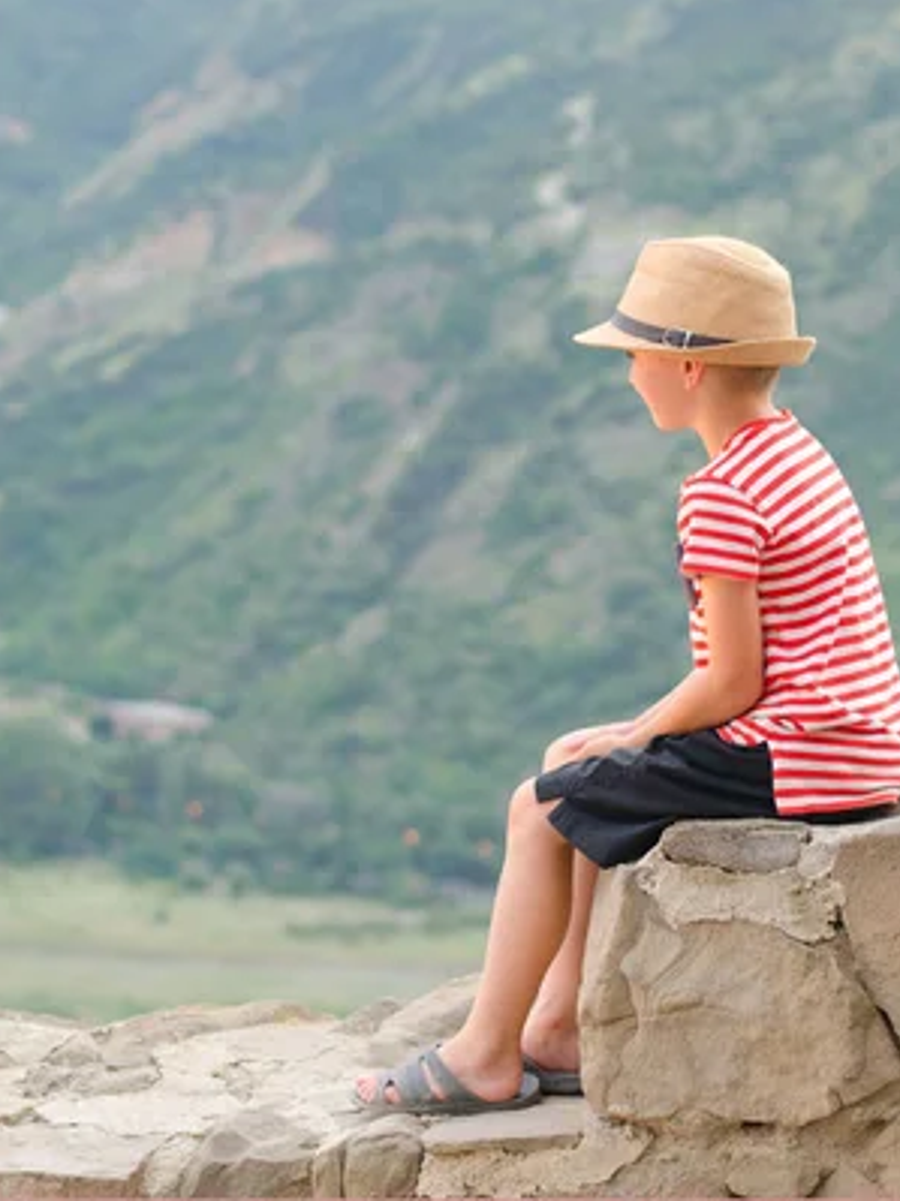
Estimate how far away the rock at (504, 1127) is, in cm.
423.4
